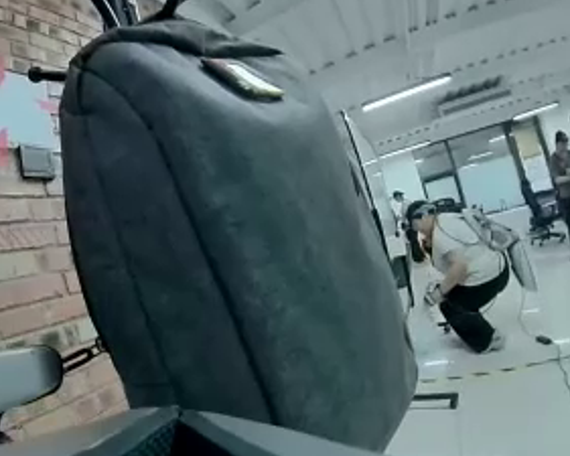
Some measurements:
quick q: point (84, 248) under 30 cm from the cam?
yes

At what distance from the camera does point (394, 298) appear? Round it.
24 cm

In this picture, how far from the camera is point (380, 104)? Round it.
402 cm

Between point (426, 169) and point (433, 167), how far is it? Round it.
9 cm

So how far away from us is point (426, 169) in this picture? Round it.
465 cm

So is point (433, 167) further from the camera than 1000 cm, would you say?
no

